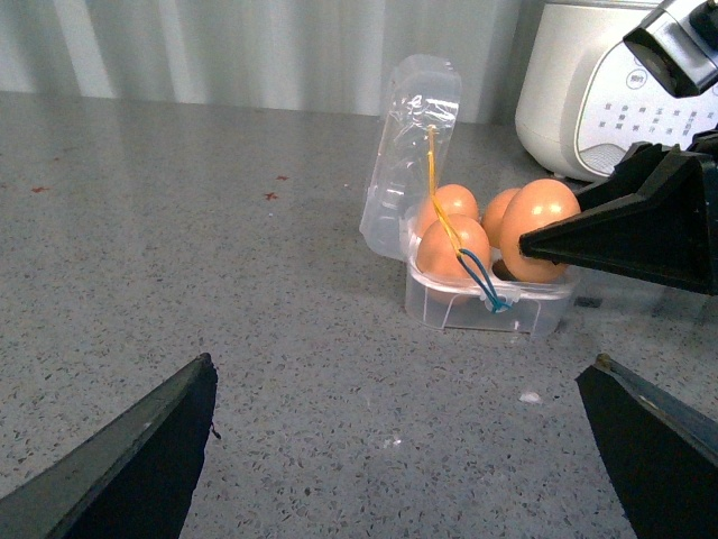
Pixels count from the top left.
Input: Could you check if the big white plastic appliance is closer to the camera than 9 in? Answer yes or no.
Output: no
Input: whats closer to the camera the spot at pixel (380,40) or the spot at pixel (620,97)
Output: the spot at pixel (620,97)
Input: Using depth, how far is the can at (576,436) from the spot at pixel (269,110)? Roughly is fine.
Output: can't see any can
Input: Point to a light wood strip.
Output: no light wood strip visible
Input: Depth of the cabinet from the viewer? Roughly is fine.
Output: no cabinet in this image
